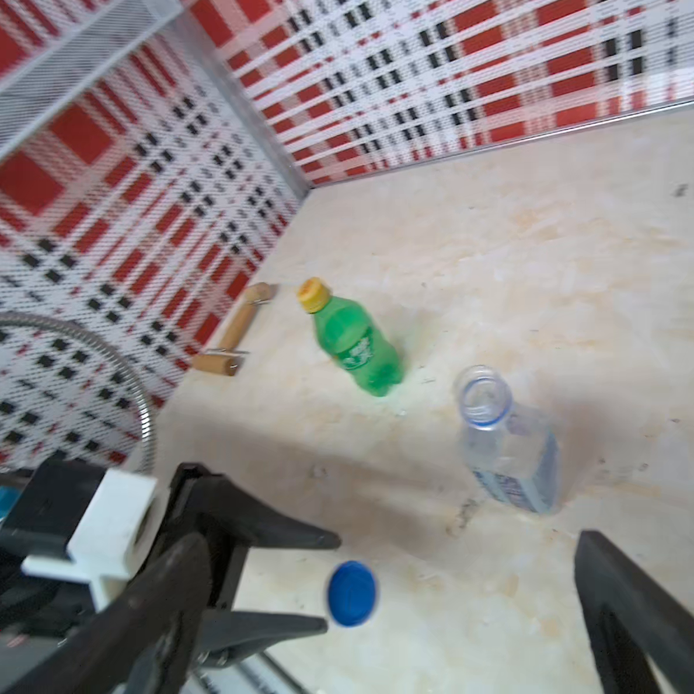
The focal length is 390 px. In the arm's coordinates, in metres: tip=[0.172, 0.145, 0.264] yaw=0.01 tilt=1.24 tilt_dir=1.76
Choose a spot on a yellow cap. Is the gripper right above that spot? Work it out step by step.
Yellow cap: at (313, 293)
Where the gripper would land: (565, 664)
Gap right in the picture: about -0.137 m
Gap up in the picture: about 0.254 m
Picture right, in the arm's axes = (cos(yaw), sin(yaw)) = (cos(0.01), sin(0.01)) = (1.000, 0.010)
Picture up, in the arm's axes = (-sin(yaw), cos(yaw)) = (-0.010, 1.000)
Move = gap right * picture right + gap up * picture up = -0.137 * (1.000, 0.010) + 0.254 * (-0.010, 1.000) = (-0.140, 0.253) m
Goal = tip + move = (0.172, 0.145) + (-0.140, 0.253) = (0.032, 0.398) m
Length of the move = sqrt((-0.140)^2 + 0.253^2) = 0.289 m
Lined up (within 0.02 m)? 0.289 >= 0.02, so no
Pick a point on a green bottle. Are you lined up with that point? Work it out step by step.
Green bottle: at (348, 335)
Where the gripper would land: (565, 664)
Gap right in the picture: about -0.130 m
Gap up in the picture: about 0.244 m
Picture right, in the arm's axes = (cos(yaw), sin(yaw)) = (cos(0.01), sin(0.01)) = (1.000, 0.010)
Picture up, in the arm's axes = (-sin(yaw), cos(yaw)) = (-0.010, 1.000)
Move = gap right * picture right + gap up * picture up = -0.130 * (1.000, 0.010) + 0.244 * (-0.010, 1.000) = (-0.132, 0.243) m
Goal = tip + move = (0.172, 0.145) + (-0.132, 0.243) = (0.040, 0.388) m
Length of the move = sqrt((-0.132)^2 + 0.243^2) = 0.277 m
Lined up (within 0.02 m)? 0.277 >= 0.02, so no
